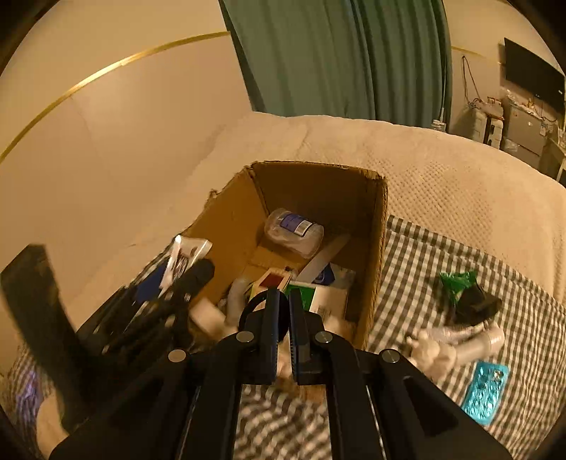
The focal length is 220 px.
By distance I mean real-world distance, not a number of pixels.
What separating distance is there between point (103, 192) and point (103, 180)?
0.037 metres

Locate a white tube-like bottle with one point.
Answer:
[476,346]

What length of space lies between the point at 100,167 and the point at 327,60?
5.166ft

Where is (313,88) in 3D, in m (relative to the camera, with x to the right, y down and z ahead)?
(0.201, -0.990, 1.202)

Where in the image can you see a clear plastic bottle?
(294,230)

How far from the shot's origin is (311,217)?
0.374 m

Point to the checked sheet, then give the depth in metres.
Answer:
[417,269], 0.306 metres

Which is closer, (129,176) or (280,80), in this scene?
(129,176)

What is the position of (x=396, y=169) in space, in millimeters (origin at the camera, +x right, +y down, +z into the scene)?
(245, -147, 411)

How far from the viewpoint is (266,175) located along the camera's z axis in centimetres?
34.2

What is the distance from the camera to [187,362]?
0.202 feet

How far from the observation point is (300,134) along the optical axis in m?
0.609

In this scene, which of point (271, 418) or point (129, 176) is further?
point (129, 176)

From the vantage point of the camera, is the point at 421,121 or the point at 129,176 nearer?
the point at 129,176

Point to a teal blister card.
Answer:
[486,393]

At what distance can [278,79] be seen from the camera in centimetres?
96.8

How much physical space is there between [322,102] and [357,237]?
1365 mm

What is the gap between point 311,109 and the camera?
1.269 metres

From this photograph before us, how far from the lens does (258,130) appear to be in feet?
2.341

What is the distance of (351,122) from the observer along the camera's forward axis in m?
0.581

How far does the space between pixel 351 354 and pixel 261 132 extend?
75.0 centimetres
